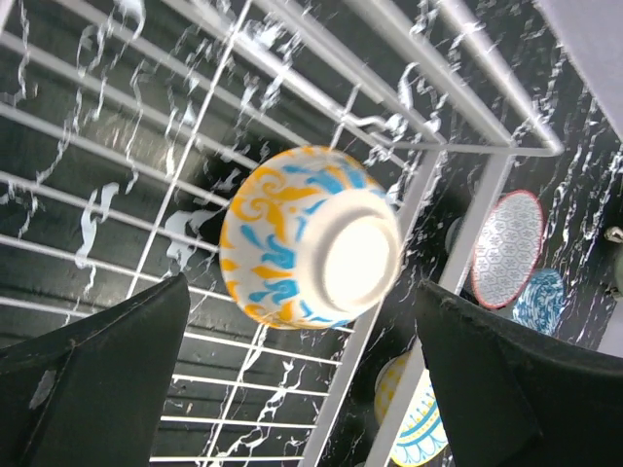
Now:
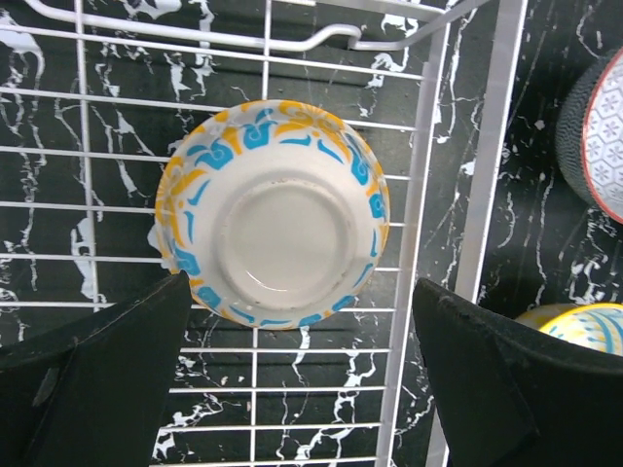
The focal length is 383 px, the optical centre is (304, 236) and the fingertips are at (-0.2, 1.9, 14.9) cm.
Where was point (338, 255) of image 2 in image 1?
[384, 279]
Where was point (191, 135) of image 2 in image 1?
[279, 155]
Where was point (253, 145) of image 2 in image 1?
[354, 186]
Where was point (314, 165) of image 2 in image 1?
[387, 214]
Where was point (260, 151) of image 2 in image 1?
[359, 192]
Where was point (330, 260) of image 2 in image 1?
[378, 282]
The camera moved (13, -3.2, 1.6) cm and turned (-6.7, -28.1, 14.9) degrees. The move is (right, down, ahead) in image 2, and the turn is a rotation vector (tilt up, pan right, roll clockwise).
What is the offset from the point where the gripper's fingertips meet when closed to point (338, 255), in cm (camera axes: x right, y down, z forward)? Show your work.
Match in image 1: (384, 279)
Lens distortion: small
Corrected for the turn = (384, 279) rotated by (6.7, 28.1, -14.9) degrees = (626, 182)
Disparity in x = 626 - 338 = 288 px
Pixels from centre = 626 - 304 = 322 px
Depth = (focal length * move right - pixels from centre * move ahead) / disparity = (383 * 13 - 322 * 1.6) / 288 = (4979 - 515.2) / 288 = 4463.8 / 288 = 15.5 cm
Right of the camera = (x - centre x) * depth / focal length = (338 - 304) * 15.5 / 383 = 1.4 cm
Down from the camera = (y - centre y) * depth / focal length = (255 - 236) * 15.5 / 383 = 0.8 cm
From the fingertips = (right, down, depth) - fingertips = (1.4, 0.8, 15.5) - (-0.2, 1.9, 14.9) = (1.6, -1.1, 0.6) cm
Would closing now pinch that exact spot? maybe
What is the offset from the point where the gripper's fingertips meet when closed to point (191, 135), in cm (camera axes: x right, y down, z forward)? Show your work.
Match in image 1: (279, 155)
Lens distortion: small
Corrected for the turn = (279, 155) rotated by (6.7, 28.1, -14.9) degrees = (448, 82)
Disparity in x = 448 - 191 = 257 px
Pixels from centre = 448 - 304 = 144 px
Depth = (focal length * move right - pixels from centre * move ahead) / disparity = (383 * 13 - 144 * 1.6) / 257 = (4979 - 230.4) / 257 = 4748.6 / 257 = 18.5 cm
Right of the camera = (x - centre x) * depth / focal length = (191 - 304) * 18.5 / 383 = -5.5 cm
Down from the camera = (y - centre y) * depth / focal length = (135 - 236) * 18.5 / 383 = -4.9 cm
From the fingertips = (right, down, depth) - fingertips = (-5.5, -4.9, 18.5) - (-0.2, 1.9, 14.9) = (-5.3, -6.8, 3.6) cm
Would closing now pinch that exact spot? no
